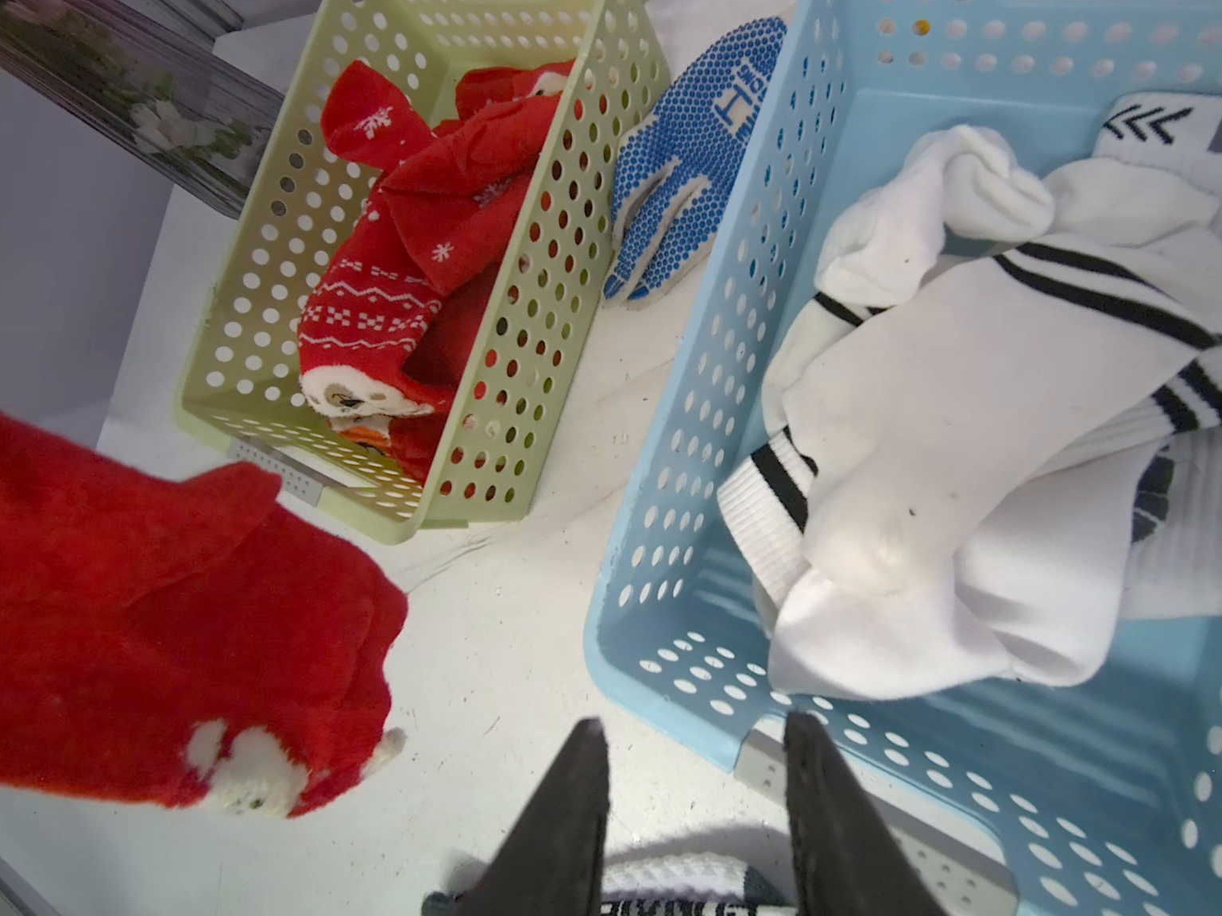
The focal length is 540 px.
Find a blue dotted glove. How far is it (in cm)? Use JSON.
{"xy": [681, 152], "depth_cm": 30.4}
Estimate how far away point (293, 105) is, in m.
0.319
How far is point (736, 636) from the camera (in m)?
0.247
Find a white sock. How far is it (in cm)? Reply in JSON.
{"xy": [1026, 347], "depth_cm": 17.7}
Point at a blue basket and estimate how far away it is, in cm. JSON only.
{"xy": [1216, 787], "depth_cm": 17.1}
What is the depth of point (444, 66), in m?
0.389
